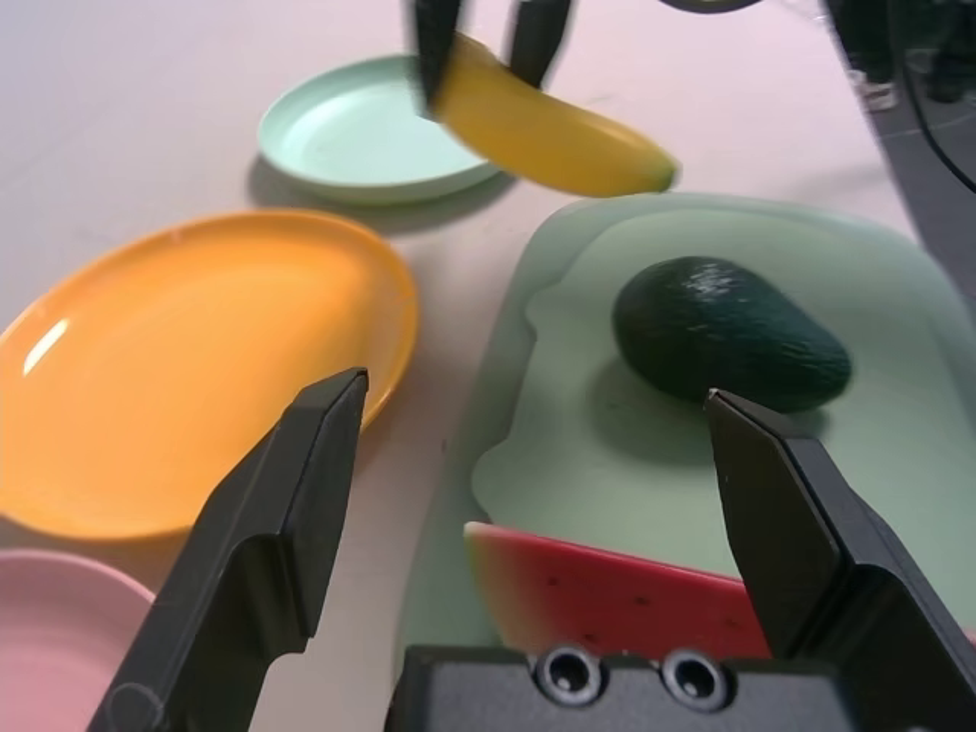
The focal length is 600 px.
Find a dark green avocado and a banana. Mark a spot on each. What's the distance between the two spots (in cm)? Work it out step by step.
Dark green avocado: at (699, 324), depth ≈ 20.1 cm
Banana: at (540, 138), depth ≈ 22.4 cm
Difference across the image ≈ 8.8 cm
Depth difference = 22.4 - 20.1 = 2.3 cm
Total distance = √(difference across the image² + depth difference²) = √(8.8² + 2.3²) = 9.1 cm
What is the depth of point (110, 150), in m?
0.447
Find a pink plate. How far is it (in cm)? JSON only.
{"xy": [72, 613], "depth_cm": 18.9}
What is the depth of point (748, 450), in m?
0.106
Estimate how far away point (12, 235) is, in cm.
38.2
